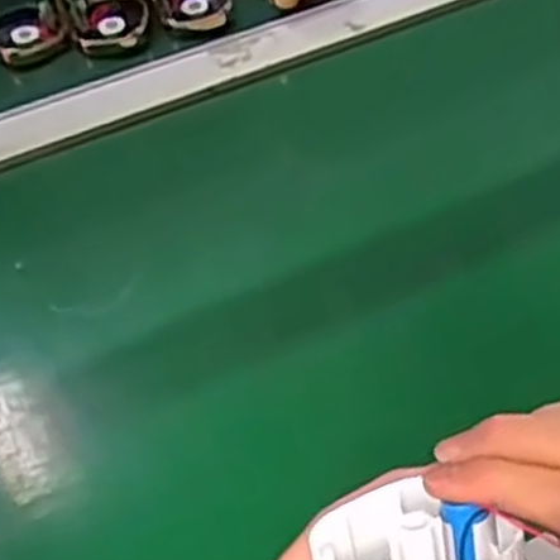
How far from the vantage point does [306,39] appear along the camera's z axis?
763 mm

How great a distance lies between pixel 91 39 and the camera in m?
0.768

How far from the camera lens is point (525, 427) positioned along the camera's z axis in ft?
0.877

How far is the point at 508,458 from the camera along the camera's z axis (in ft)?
0.866

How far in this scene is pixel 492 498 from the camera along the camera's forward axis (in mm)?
258

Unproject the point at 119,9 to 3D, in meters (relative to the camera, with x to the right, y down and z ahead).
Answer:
(-0.117, -0.201, 0.776)

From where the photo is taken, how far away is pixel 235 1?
78.1cm

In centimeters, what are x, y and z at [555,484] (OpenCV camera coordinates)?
(7.5, 5.6, 25.2)

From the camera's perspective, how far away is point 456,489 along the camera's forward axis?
10.36 inches

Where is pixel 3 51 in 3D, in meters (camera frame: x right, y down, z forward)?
(-0.196, -0.163, 0.757)

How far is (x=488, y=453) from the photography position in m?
0.268

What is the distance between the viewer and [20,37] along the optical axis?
769mm
